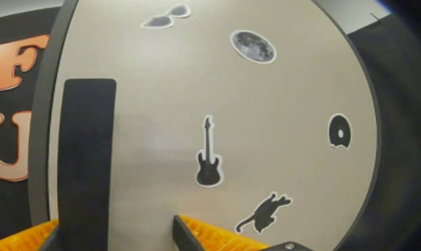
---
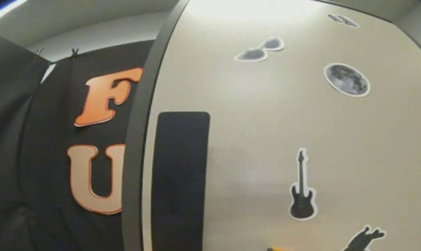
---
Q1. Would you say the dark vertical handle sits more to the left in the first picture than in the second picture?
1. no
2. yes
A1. 2

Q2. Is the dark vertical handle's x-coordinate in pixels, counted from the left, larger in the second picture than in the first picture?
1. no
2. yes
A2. 2

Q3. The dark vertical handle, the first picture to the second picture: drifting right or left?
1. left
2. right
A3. 2

